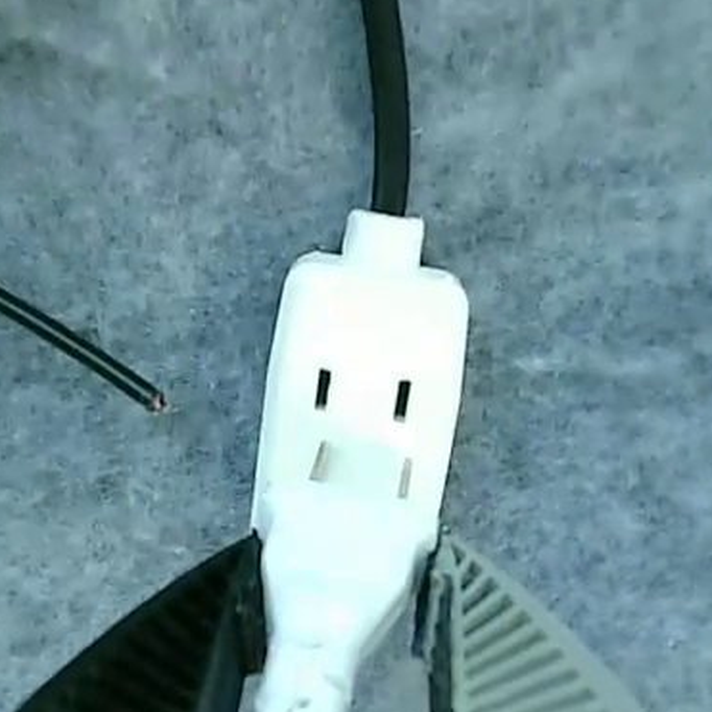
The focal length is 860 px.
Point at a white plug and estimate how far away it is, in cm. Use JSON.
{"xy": [373, 323], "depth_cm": 12.5}
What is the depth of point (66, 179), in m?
0.140
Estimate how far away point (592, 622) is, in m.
0.164
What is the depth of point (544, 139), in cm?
13.7
